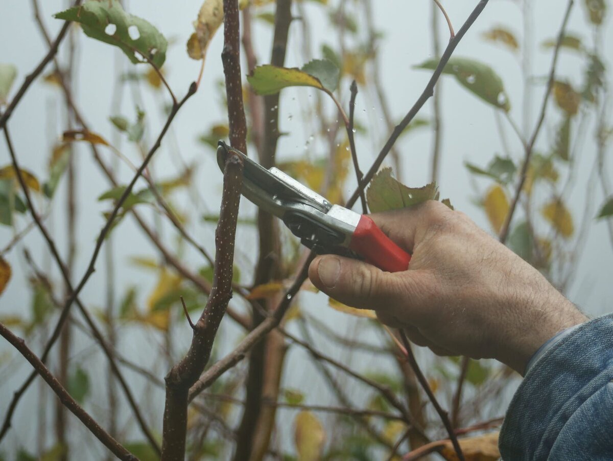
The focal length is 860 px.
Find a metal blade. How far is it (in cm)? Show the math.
Position in the image: (270, 185)
Opposite edges: (217, 157), (325, 212)
Size in pixels = √((325 - 217)² + (212 - 157)²) = 121 px
Actual size ≈ 7.0 cm
Depth = focal length · actual size / size in pixels = 860 · 7.0 / 121 = 49.8 cm
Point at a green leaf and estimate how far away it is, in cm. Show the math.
Position in the image: (475, 80)
Opposite edges: (428, 60), (510, 104)
Size in pixels = √((510 - 428)² + (104 - 60)²) = 93 px
Actual size ≈ 6.4 cm
Depth = focal length · actual size / size in pixels = 860 · 6.4 / 93 = 59.2 cm
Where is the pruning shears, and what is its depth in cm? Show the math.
Position in the image: (316, 216)
Opposite edges: (217, 157), (406, 267)
Size in pixels = √((406 - 217)² + (267 - 157)²) = 219 px
Actual size ≈ 13.0 cm
Depth = focal length · actual size / size in pixels = 860 · 13.0 / 219 = 51.1 cm
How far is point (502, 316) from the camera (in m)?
0.527
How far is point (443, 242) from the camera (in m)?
0.534
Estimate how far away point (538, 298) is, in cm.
54.3
